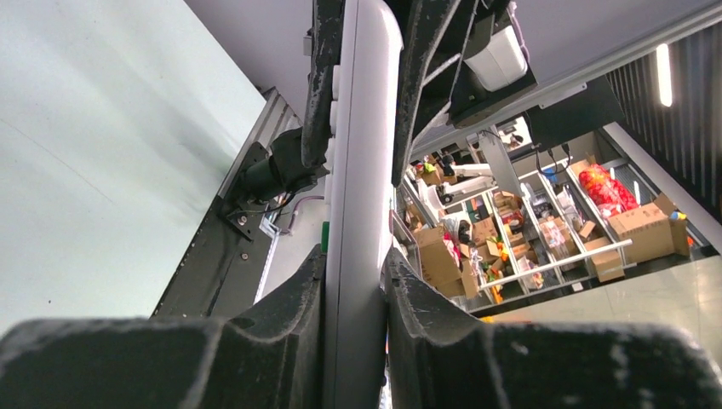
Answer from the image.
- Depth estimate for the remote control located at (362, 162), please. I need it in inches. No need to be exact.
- 4 in
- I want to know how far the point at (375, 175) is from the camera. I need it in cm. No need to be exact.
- 11 cm
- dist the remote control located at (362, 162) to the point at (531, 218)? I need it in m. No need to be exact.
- 4.67 m
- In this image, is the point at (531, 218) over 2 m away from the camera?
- yes
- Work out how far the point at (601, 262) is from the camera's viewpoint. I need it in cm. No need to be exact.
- 373 cm
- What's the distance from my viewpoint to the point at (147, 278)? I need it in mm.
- 398 mm
